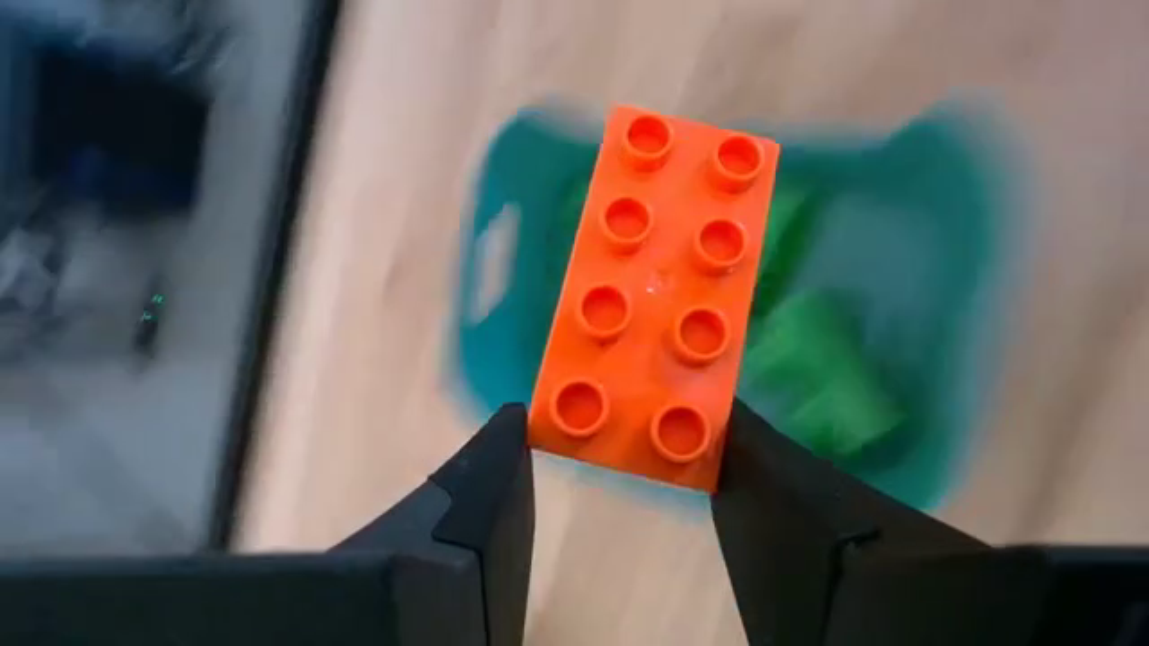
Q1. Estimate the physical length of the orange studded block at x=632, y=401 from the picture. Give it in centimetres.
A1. 6.2 centimetres

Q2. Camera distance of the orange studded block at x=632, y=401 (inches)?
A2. 3.7 inches

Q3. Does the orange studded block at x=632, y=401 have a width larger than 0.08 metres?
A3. no

